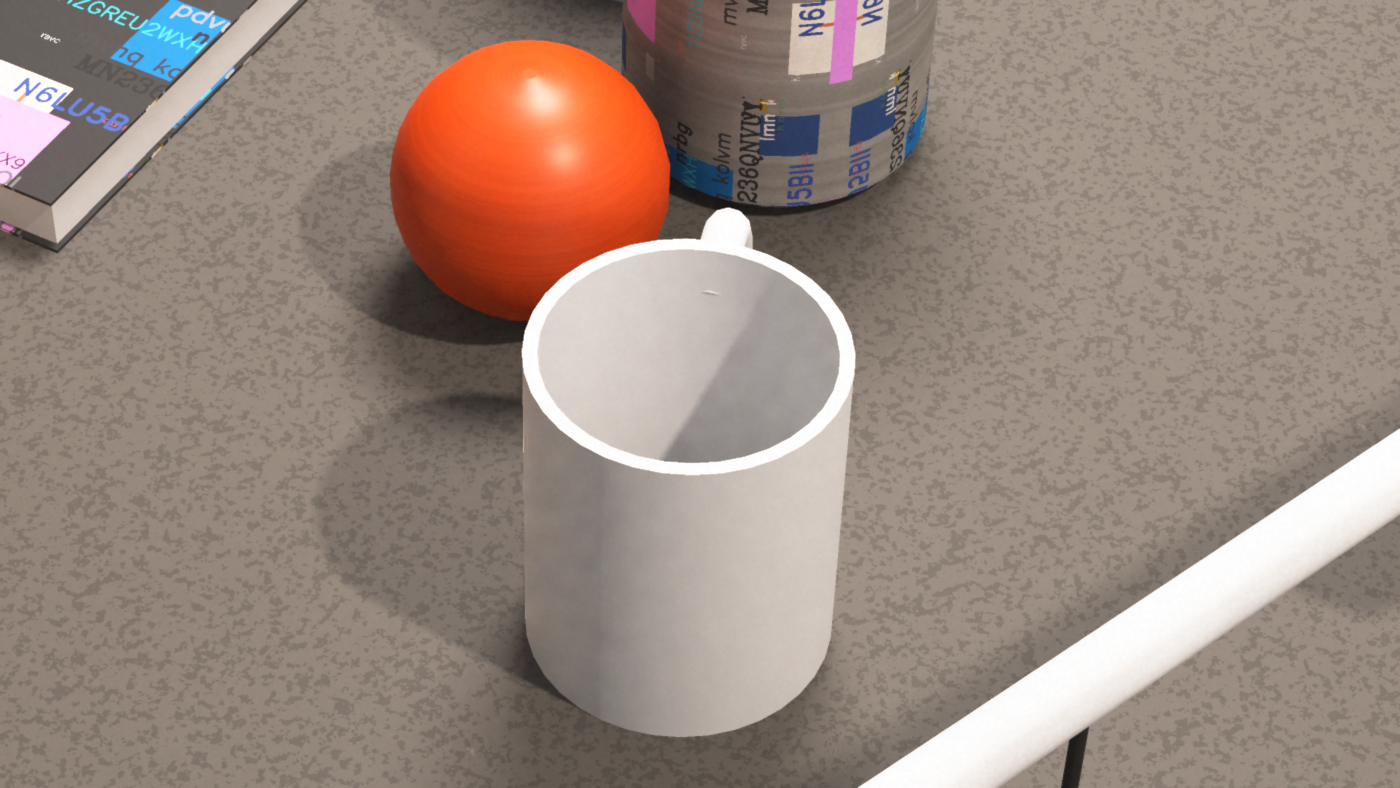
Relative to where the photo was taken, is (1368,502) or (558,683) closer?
(1368,502)

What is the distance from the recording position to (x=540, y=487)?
2.323ft

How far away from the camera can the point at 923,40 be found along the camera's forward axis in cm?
83.9

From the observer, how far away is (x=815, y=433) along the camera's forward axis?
0.688 m

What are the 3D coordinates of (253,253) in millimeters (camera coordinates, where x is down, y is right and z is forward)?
(-35, -110, 841)

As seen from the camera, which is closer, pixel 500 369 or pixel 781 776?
pixel 781 776

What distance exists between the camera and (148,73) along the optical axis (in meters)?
0.861

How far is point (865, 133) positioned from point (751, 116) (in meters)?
0.031

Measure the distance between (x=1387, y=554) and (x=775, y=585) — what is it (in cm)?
15.8

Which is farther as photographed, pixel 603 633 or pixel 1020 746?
pixel 603 633

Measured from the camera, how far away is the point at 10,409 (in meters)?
0.801

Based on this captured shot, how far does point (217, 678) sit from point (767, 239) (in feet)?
0.621

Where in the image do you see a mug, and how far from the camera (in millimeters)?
[684,546], 694 millimeters

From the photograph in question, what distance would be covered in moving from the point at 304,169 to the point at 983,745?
421 millimetres

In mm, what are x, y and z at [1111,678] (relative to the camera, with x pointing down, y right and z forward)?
(41, 59, 491)

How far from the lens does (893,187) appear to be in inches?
34.04

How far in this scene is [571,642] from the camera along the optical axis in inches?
28.75

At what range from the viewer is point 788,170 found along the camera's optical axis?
0.841 meters
